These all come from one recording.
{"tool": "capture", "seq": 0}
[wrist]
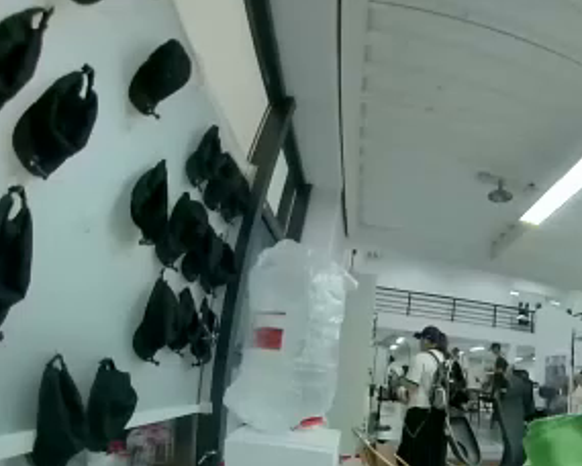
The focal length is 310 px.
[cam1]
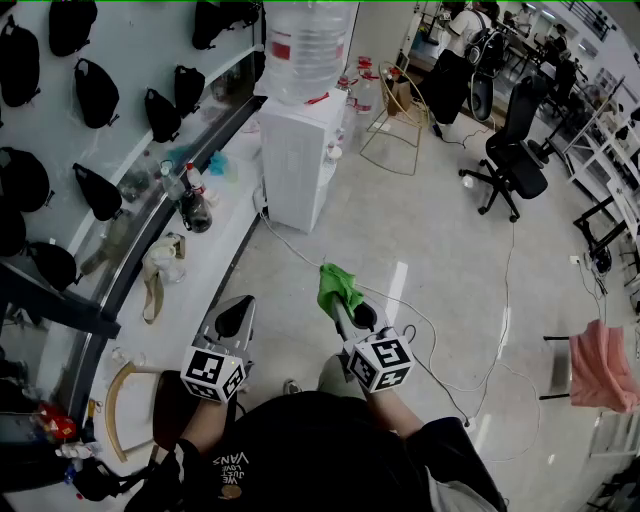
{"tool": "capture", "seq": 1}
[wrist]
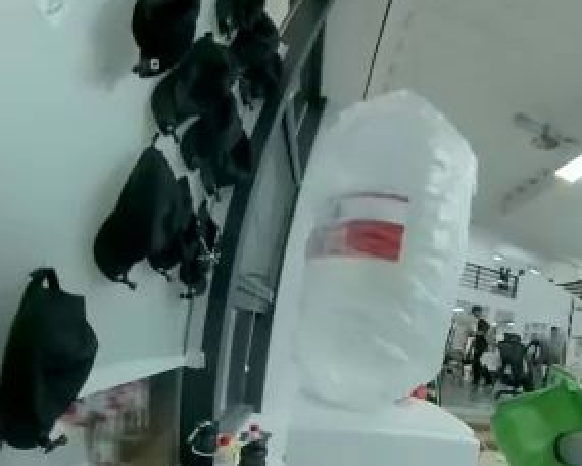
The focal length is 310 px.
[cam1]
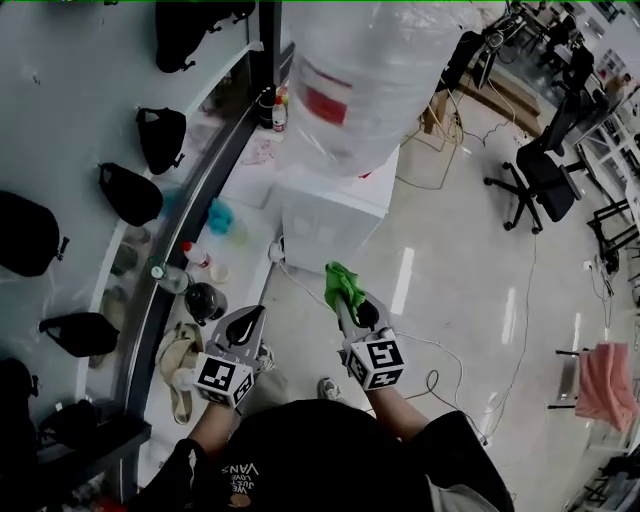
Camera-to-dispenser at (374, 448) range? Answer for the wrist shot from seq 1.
approx. 1.0 feet
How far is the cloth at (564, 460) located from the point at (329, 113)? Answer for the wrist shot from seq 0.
approx. 7.4 feet
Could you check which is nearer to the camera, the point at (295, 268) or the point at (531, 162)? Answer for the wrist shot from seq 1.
the point at (295, 268)
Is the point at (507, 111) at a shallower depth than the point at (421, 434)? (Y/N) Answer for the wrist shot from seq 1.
N
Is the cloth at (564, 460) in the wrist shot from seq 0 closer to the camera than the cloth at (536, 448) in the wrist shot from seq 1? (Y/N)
Y
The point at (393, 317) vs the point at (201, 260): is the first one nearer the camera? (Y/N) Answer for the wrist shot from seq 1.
Y
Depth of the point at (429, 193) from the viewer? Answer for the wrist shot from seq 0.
approx. 9.9 feet
